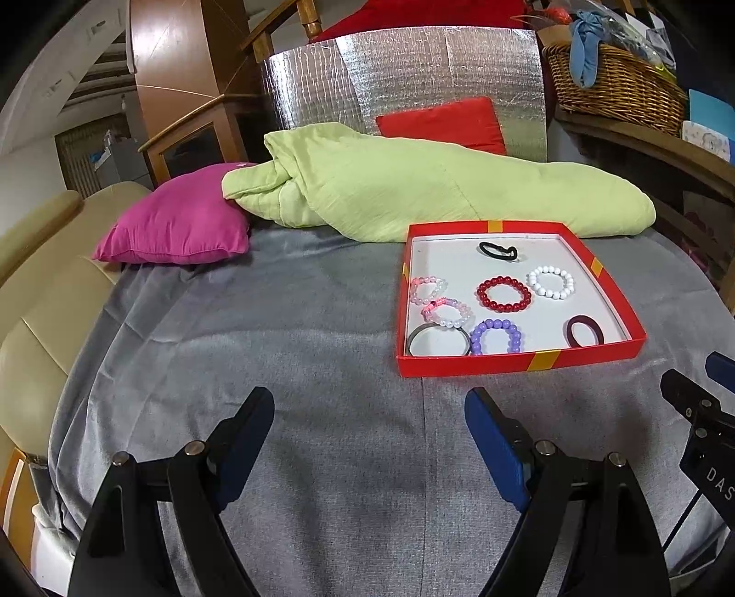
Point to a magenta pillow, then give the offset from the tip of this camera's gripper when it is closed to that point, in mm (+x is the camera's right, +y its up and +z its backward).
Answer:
(179,223), offset (-384, 223, -331)

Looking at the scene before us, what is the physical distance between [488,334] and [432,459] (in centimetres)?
14.0

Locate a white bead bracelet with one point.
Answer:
(551, 283)

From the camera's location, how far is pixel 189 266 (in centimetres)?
52.9

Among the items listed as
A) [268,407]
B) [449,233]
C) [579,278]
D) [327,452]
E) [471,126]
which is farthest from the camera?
[471,126]

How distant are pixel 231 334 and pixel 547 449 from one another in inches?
14.54

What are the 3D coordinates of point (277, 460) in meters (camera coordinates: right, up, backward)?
(-0.076, -0.123, -0.209)

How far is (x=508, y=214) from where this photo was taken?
0.399 metres

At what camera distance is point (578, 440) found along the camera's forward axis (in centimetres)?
16.3

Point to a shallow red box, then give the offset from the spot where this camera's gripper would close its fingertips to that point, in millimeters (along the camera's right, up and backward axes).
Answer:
(477,365), offset (96, -8, -98)

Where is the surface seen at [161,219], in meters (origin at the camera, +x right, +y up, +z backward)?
(-0.428, 0.199, -0.447)

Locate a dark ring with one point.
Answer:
(438, 340)

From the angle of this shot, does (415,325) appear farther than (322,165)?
No

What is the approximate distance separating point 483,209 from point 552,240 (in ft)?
0.418

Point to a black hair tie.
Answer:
(498, 251)

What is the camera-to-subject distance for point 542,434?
0.178 meters

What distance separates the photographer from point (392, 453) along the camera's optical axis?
0.658ft

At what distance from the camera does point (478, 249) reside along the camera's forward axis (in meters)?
0.387

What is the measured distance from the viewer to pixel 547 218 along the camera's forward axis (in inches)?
14.85

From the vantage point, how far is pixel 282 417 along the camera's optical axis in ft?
0.795

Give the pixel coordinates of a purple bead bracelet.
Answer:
(497, 336)

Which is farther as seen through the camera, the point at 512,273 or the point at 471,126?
the point at 471,126

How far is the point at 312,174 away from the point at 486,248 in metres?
0.306
